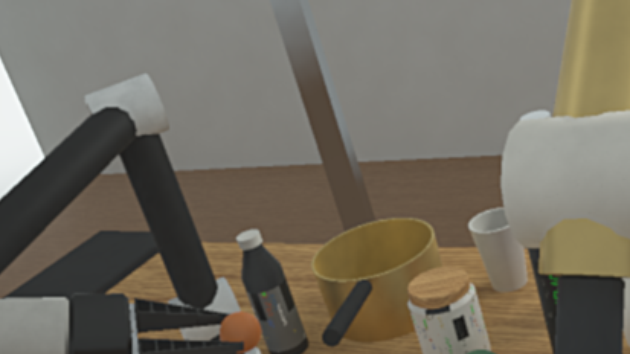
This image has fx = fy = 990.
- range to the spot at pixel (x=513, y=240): 1.26 m.
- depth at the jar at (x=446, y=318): 1.12 m.
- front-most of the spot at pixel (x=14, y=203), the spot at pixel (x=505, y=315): The spot at pixel (x=14, y=203).
